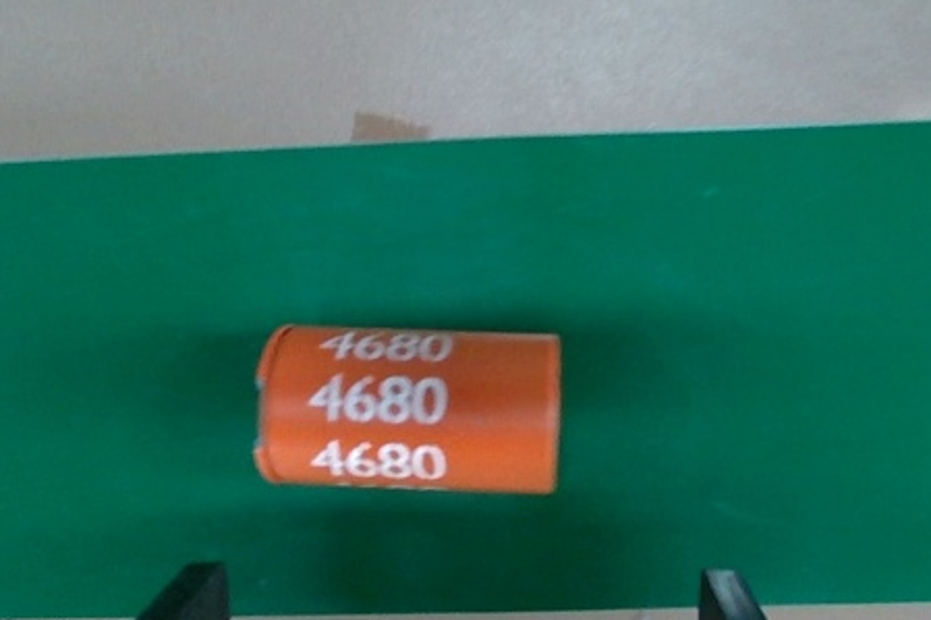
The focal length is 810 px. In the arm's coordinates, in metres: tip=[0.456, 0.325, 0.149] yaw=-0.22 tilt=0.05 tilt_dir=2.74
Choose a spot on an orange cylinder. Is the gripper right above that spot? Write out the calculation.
Orange cylinder: at (411, 405)
Where the gripper would land: (499, 462)
Offset right in the picture: about -0.016 m
Offset up in the picture: about 0.031 m
Picture right, in the arm's axes = (cos(yaw), sin(yaw)) = (cos(-0.22), sin(-0.22)) = (0.976, -0.218)
Picture up, in the arm's axes = (-sin(yaw), cos(yaw)) = (0.218, 0.976)
Move = offset right * picture right + offset up * picture up = -0.016 * (0.976, -0.218) + 0.031 * (0.218, 0.976) = (-0.009, 0.034) m
Goal = tip + move = (0.456, 0.325) + (-0.009, 0.034) = (0.447, 0.359) m
Distance to move = sqrt((-0.009)^2 + 0.034^2) = 0.035 m
Lined up (within 0.02 m)? 0.035 >= 0.02, so no
